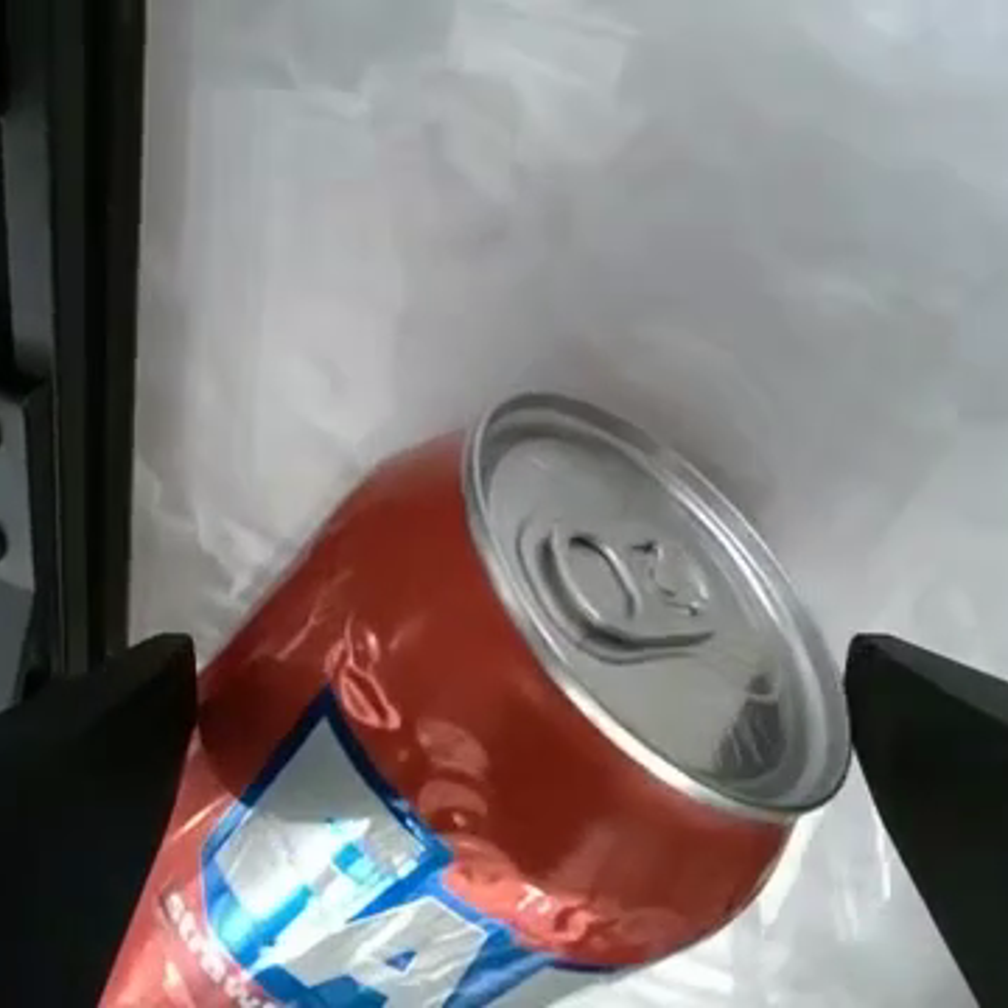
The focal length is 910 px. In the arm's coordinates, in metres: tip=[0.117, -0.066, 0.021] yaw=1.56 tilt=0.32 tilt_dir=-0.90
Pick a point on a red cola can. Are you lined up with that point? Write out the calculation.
Red cola can: at (522, 743)
Spot straight below the gripper: (511, 670)
Error right in the image ≈ 0.005 m
Error up in the image ≈ 0.013 m (as if seen from straight overhead; perspective puts the point's pixel below the landing spot)
Image right, in the arm's axes = (cos(yaw), sin(yaw)) = (cos(1.56), sin(1.56)) = (0.011, 1.000)
Image up, in the arm's axes = (-sin(yaw), cos(yaw)) = (-1.000, 0.011)
Move = error right × image right + error up × image up = 0.005 × (0.011, 1.000) + 0.013 × (-1.000, 0.011) = (-0.013, 0.005) m
Target = tip + move = (0.117, -0.066) + (-0.013, 0.005) = (0.104, -0.061) m
Distance to move = √((-0.013)² + 0.005²) = 0.014 m
Lined up (within 0.02 m)? 0.014 < 0.02, so yes
